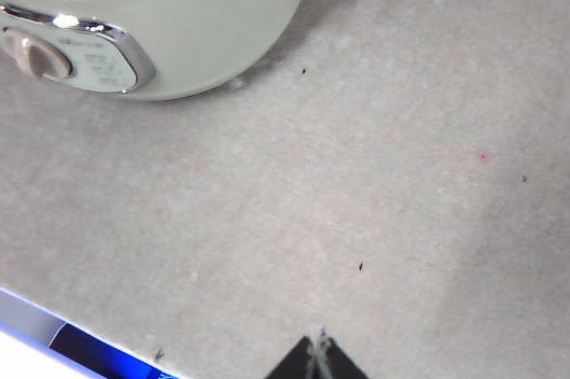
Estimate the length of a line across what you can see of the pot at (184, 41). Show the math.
Real span ≈ 17.8 cm
Edge pixels: (1, 48), (269, 48)
Apparent span = 269 - 1 = 268 px
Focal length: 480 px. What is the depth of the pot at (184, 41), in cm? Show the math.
Distance = focal length * real span / apparent span = 480 * 17.8 / 268 = 31.9 cm
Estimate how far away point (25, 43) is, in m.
0.291
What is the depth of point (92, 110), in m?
0.387
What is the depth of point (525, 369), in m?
0.365
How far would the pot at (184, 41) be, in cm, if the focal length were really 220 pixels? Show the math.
Distance = focal length * real span / apparent span = 220 * 17.8 / 268 = 14.6 cm
